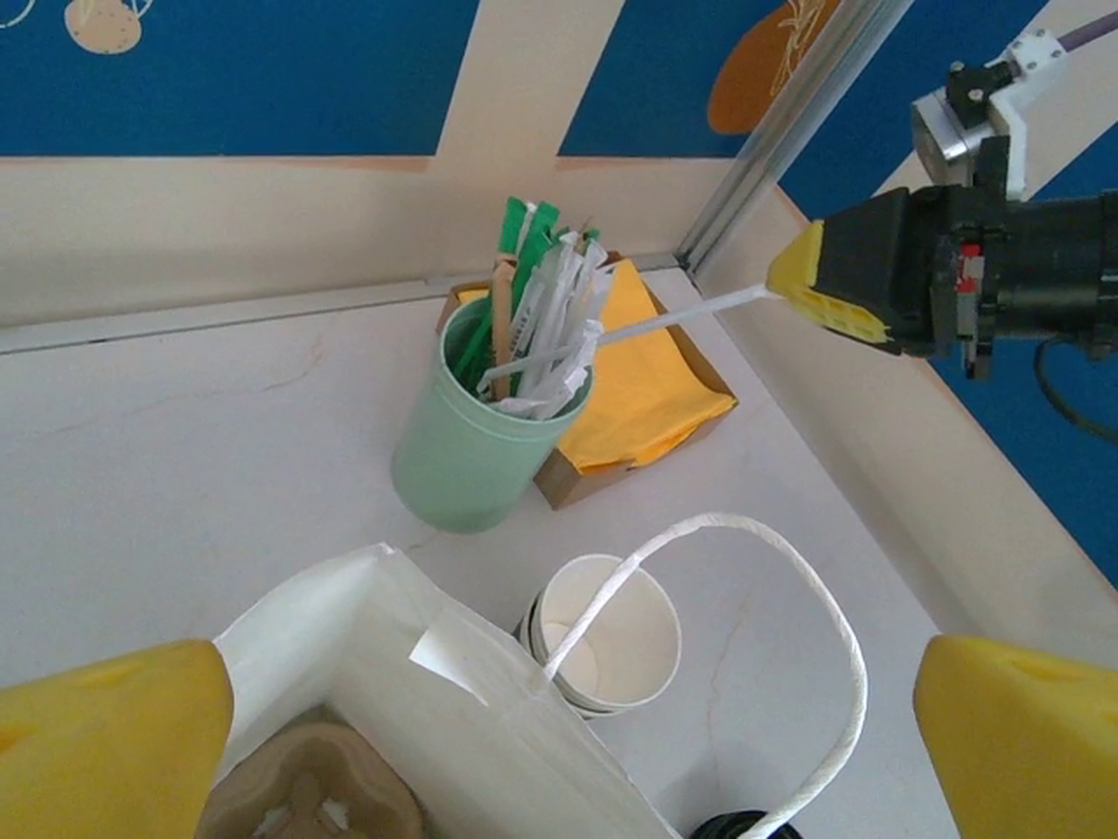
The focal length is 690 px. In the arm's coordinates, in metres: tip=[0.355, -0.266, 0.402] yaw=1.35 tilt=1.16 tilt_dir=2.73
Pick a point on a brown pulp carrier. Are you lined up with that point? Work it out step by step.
Brown pulp carrier: pixel (315, 801)
Spot straight below the gripper: below the picture
Gap right in the picture ≈ -0.002 m
Gap up in the picture ≈ 0.044 m
Picture right, in the arm's axes = (cos(yaw), sin(yaw)) = (cos(1.35), sin(1.35)) = (0.219, 0.976)
Picture up, in the arm's axes = (-sin(yaw), cos(yaw)) = (-0.976, 0.219)
Move = gap right × picture right + gap up × picture up = -0.002 × (0.219, 0.976) + 0.044 × (-0.976, 0.219) = (-0.043, 0.008) m
Goal = tip + move = (0.355, -0.266) + (-0.043, 0.008) = (0.312, -0.258) m
Length of the move = √((-0.043)² + 0.008²) = 0.044 m
Lined up (within 0.02 m)? 0.044 ≥ 0.02, so no
